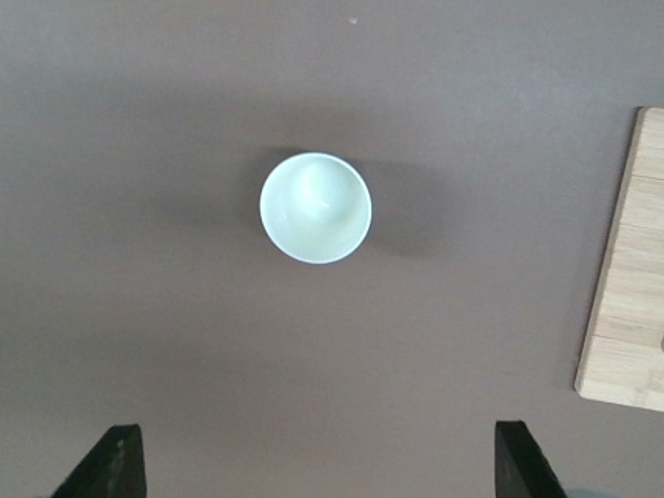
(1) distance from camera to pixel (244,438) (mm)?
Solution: 545 mm from the camera.
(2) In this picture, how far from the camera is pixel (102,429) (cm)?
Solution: Depth: 56.0 cm.
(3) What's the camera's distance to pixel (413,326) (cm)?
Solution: Roughly 50.2 cm.
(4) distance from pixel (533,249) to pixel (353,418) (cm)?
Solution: Close to 21.3 cm.
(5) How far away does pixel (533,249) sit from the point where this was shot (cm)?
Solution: That's 47.5 cm.
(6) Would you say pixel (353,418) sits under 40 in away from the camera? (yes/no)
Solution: Yes.
